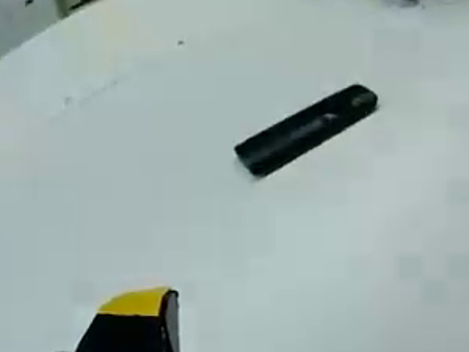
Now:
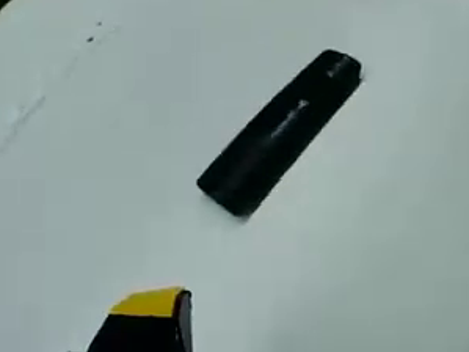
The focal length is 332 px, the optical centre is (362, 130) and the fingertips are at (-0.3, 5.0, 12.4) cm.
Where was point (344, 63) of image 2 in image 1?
[365, 97]
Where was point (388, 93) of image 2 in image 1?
[397, 122]
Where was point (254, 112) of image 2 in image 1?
[292, 116]
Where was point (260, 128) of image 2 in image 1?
[293, 123]
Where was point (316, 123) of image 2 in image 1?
[334, 129]
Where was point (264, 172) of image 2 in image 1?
[287, 152]
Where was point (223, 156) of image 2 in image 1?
[260, 136]
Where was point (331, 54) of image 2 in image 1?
[359, 87]
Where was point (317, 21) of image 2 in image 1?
[360, 61]
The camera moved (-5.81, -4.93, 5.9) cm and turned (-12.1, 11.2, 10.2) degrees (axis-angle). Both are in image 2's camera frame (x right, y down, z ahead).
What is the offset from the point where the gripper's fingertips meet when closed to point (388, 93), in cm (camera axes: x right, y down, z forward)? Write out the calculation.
Same point in image 1: (397, 122)
Lens distortion: small
Corrected for the turn = (397, 122) rotated by (12.1, -11.2, -10.2) degrees = (324, 50)
Disparity in x = 324 - 388 = -64 px
Pixels from centre = 324 - 362 = -38 px
Depth = (focal length * move right - pixels from centre * move ahead) / disparity = (332 * (-5.81) - (-38) * 5.9) / (-64) = (-1928.92 - (-224.2)) / (-64) = -1704.72 / (-64) = 26.6 cm
Right of the camera = (x - centre x) * depth / focal length = (388 - 362) * 26.6 / 332 = 2.1 cm
Down from the camera = (y - centre y) * depth / focal length = (93 - 130) * 26.6 / 332 = -3.0 cm
Offset = (right, down, depth) - fingertips = (2.1, -3.0, 26.6) - (-0.3, 5.0, 12.4) = (2.4, -8.0, 14.2) cm
Would closing now pinch that exact spot? no
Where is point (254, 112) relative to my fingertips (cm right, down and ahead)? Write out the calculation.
Same point in image 1: (292, 116)
Lens distortion: small
Corrected for the turn = (292, 116) rotated by (12.1, -11.2, -10.2) degrees = (209, 61)
Disparity in y = 61 - 112 = -51 px
Pixels from centre = 61 - 130 = -69 px
Depth = (focal length * move down - pixels from centre * move ahead) / disparity = (332 * (-4.93) - (-69) * 5.9) / (-51) = (-1636.76 - (-407.1)) / (-51) = -1229.66 / (-51) = 24.1 cm
Right of the camera ≈ -8.1 cm
Down from the camera ≈ -1.4 cm
Offset = (right, down, depth) - fingertips = (-8.1, -1.4, 24.1) - (-0.3, 5.0, 12.4) = (-7.8, -6.4, 11.7) cm
Would closing now pinch that exact spot? no
